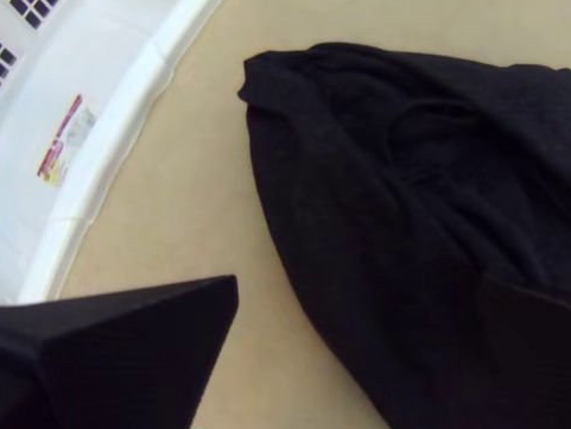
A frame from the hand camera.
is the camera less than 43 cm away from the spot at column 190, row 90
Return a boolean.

true

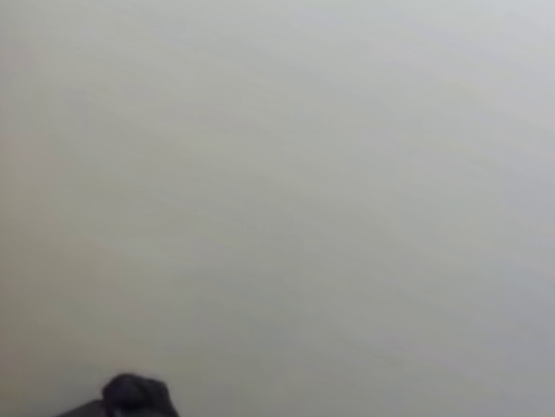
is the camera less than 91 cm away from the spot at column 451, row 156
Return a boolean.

true

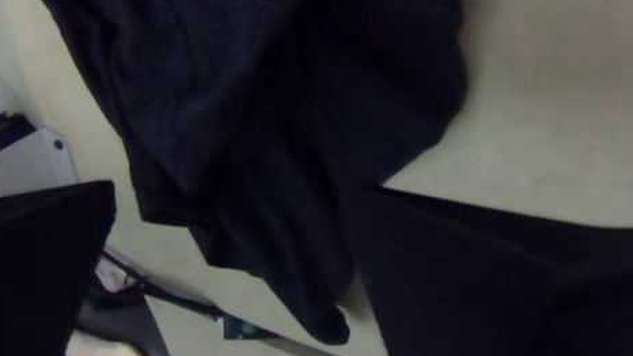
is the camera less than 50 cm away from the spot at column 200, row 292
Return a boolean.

true

